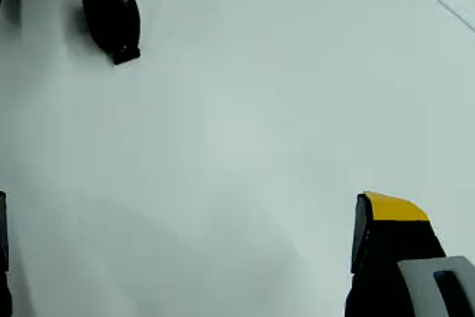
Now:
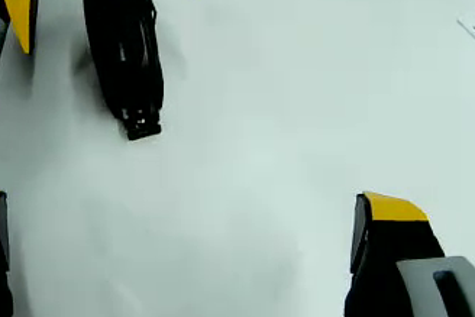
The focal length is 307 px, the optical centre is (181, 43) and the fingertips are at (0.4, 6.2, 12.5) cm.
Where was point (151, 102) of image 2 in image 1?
[131, 30]
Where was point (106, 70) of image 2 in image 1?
[94, 4]
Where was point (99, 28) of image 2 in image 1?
out of view
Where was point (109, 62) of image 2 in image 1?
out of view
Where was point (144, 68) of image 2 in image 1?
[124, 4]
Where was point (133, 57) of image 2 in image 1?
out of view
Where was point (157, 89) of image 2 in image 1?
[135, 24]
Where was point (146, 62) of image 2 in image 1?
[126, 0]
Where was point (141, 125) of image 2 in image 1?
[124, 49]
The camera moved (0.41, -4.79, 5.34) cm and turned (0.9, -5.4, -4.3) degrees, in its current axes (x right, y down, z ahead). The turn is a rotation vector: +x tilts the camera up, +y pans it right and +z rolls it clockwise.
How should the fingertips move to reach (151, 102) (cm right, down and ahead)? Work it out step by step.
Match in image 1: (131, 30)
Lens distortion: small
Corrected for the turn = (131, 30) rotated by (-0.9, 5.4, 4.3) degrees = (161, 32)
Parallax in y = 32 - 102 = -70 px
Pixels from centre = 32 - 43 = -11 px
Depth = (focal length * move down - pixels from centre * move ahead) / parallax = (307 * (-4.79) - (-11) * 5.34) / (-70) = (-1470.53 - (-58.74)) / (-70) = -1411.79 / (-70) = 20.2 cm
Right of the camera = (x - centre x) * depth / focal length = (151 - 181) * 20.2 / 307 = -2.0 cm
Down from the camera = (y - centre y) * depth / focal length = (102 - 43) * 20.2 / 307 = 3.9 cm
Offset = (right, down, depth) - fingertips = (-2.0, 3.9, 20.2) - (0.4, 6.2, 12.5) = (-2.4, -2.3, 7.7) cm
Between the fingers? no
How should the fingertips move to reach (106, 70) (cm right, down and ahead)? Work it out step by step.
Match in image 1: (94, 4)
Lens distortion: small
Corrected for the turn = (94, 4) rotated by (-0.9, 5.4, 4.3) degrees = (128, 4)
Parallax in y = 4 - 70 = -66 px
Pixels from centre = 4 - 43 = -39 px
Depth = (focal length * move down - pixels from centre * move ahead) / parallax = (307 * (-4.79) - (-39) * 5.34) / (-66) = (-1470.53 - (-208.26)) / (-66) = -1262.27 / (-66) = 19.1 cm
Right of the camera = (x - centre x) * depth / focal length = (106 - 181) * 19.1 / 307 = -4.7 cm
Down from the camera = (y - centre y) * depth / focal length = (70 - 43) * 19.1 / 307 = 1.7 cm
Offset = (right, down, depth) - fingertips = (-4.7, 1.7, 19.1) - (0.4, 6.2, 12.5) = (-5.1, -4.5, 6.6) cm
Between the fingers? no
